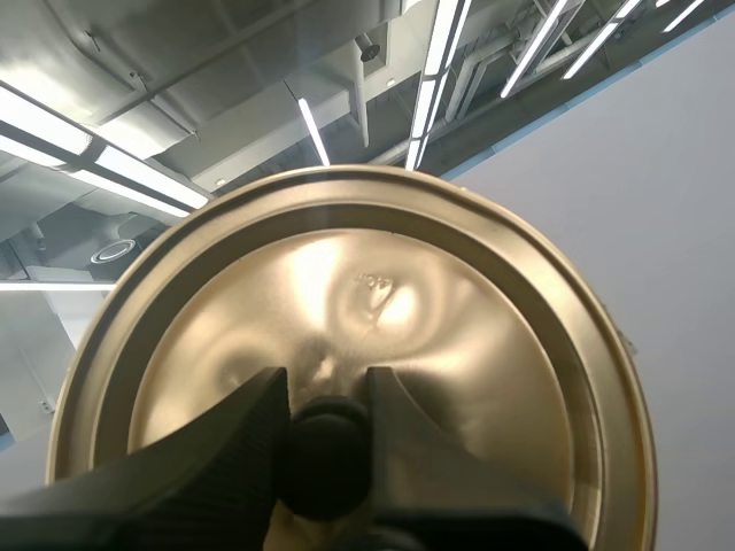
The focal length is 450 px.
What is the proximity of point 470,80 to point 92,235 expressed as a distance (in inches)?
128.95

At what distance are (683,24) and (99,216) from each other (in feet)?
17.037

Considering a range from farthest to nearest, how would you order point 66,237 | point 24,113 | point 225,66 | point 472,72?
point 472,72
point 66,237
point 225,66
point 24,113

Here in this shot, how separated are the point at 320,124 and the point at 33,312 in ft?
8.279

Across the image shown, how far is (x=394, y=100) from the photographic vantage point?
4.263 m

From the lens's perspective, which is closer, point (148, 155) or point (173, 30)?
point (173, 30)

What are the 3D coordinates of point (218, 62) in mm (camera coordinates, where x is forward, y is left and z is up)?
(2049, 725, 973)

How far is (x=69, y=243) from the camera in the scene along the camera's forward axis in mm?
3084

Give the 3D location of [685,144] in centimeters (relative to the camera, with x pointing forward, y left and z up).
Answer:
(42.2, -29.5, 12.3)

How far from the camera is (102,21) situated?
1614 mm

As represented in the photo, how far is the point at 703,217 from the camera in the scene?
0.418m

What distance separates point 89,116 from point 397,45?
2091 millimetres

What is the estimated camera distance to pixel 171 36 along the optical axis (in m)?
1.801

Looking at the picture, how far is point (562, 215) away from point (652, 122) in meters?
0.126

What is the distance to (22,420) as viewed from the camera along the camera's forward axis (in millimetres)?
2944

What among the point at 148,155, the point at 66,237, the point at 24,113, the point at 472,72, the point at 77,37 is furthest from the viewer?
the point at 472,72

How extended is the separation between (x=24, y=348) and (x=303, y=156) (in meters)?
2.619

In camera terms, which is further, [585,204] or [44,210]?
[44,210]

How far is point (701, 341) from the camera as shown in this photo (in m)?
0.413

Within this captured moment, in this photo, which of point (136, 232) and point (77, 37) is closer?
point (77, 37)

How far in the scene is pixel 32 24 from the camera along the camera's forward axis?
152.6 centimetres

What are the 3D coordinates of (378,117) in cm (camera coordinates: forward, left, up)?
(427.0, -2.7, 148.8)

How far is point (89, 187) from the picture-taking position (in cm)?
239.5
